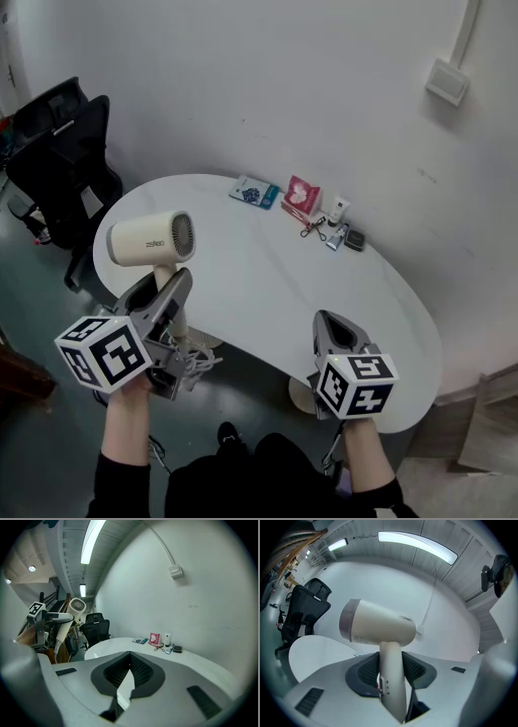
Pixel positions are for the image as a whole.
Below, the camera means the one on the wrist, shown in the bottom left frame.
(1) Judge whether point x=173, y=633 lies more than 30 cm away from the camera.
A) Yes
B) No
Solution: A
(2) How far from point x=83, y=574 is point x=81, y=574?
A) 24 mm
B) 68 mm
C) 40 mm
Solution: B
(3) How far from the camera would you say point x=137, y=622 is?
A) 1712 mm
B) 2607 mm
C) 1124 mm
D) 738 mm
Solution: D
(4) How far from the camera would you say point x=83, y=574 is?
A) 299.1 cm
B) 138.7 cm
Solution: B
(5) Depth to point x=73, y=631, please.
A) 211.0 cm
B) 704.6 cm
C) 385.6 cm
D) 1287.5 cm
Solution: A
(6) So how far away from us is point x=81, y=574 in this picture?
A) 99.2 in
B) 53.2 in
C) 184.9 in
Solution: B
